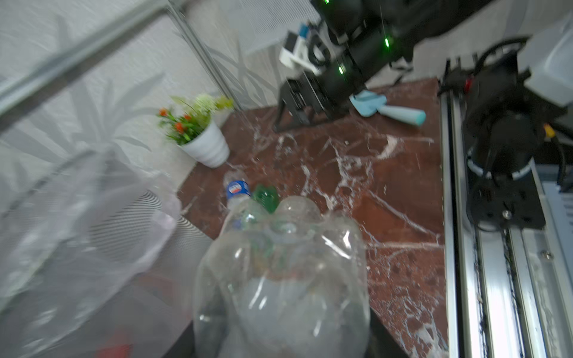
- nearest to cam (the surface at x=404, y=228|the surface at x=493, y=71): surface at x=493, y=71
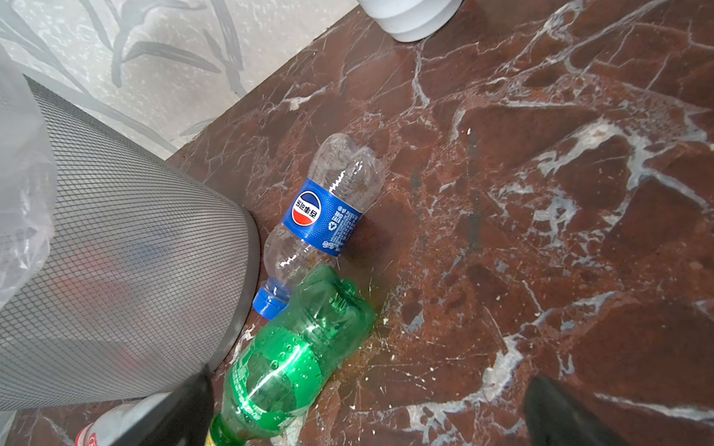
- nearest to cam (the surface at x=168, y=234|the surface at x=327, y=308): surface at x=327, y=308
